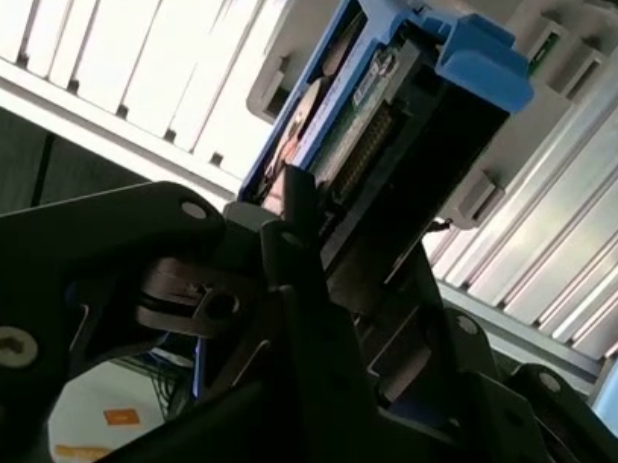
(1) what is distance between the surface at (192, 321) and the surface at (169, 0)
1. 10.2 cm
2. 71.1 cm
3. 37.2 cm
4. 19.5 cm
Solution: 3
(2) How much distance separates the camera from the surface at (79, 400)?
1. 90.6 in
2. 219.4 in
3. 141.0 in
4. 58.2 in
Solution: 4
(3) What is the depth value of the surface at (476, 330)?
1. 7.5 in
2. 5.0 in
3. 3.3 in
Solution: 2
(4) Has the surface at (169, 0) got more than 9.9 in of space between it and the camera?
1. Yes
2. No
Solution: 1
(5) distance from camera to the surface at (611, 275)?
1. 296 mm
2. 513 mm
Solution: 2
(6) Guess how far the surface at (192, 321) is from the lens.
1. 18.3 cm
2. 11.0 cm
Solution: 2
